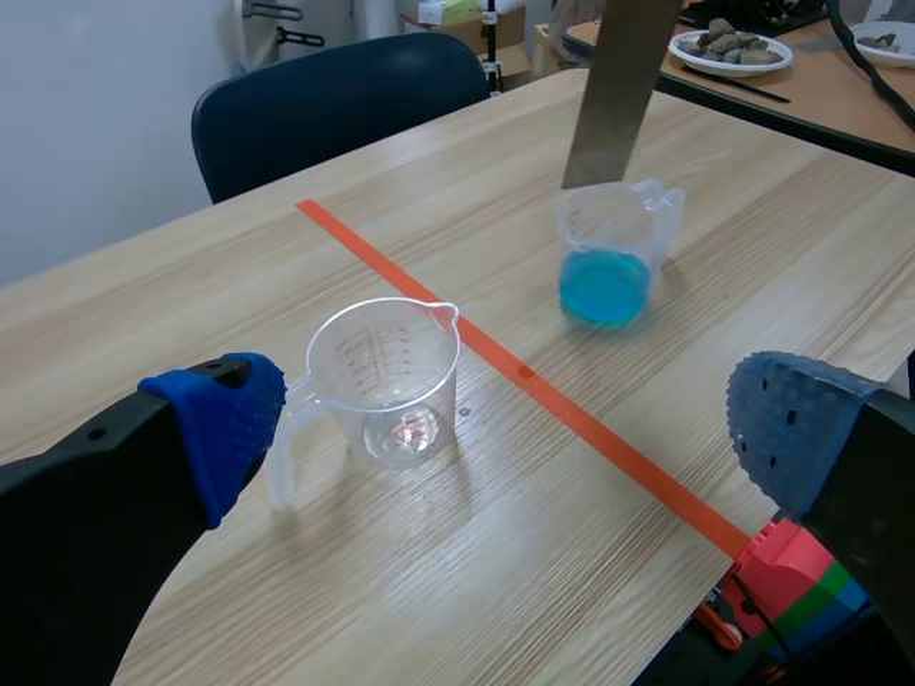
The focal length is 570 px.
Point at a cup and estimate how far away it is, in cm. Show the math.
Location: (382, 358)
Endpoints: (336, 313), (383, 466)
Apparent span = √((383 - 336)² + (466 - 313)²) = 160 px
Real span ≈ 10.5 cm
Depth = focal length · real span / apparent span = 570 · 10.5 / 160 = 37.4 cm
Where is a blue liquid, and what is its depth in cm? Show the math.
Location: (605, 285)
Endpoints: (559, 280), (648, 293)
Apparent span = √((648 - 559)² + (293 - 280)²) = 90 px
Real span ≈ 7.2 cm
Depth = focal length · real span / apparent span = 570 · 7.2 / 90 = 45.6 cm
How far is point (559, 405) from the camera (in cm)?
41.2
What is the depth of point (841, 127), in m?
0.694
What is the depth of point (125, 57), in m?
1.732
